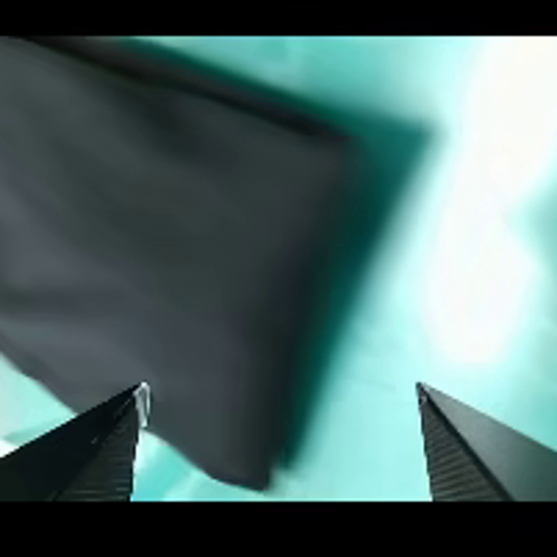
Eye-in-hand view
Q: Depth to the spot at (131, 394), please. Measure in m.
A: 0.156 m.
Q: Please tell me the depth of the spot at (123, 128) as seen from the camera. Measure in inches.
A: I'd estimate 9.9 in.
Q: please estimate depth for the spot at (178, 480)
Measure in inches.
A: Close to 12.2 in.
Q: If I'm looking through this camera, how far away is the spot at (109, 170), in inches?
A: I'd say 10.3 in.
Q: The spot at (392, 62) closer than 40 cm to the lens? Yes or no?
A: yes
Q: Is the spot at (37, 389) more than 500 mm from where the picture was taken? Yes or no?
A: no
